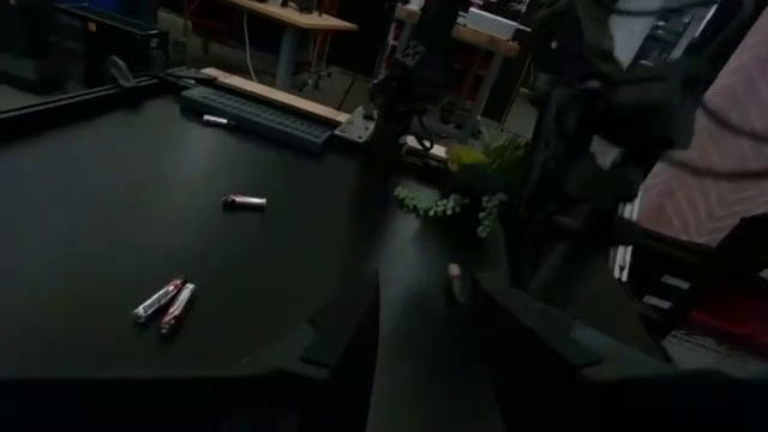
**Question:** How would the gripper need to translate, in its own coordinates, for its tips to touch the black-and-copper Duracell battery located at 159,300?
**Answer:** 17.2 cm to the left; 9.2 cm down; 14.1 cm forward.

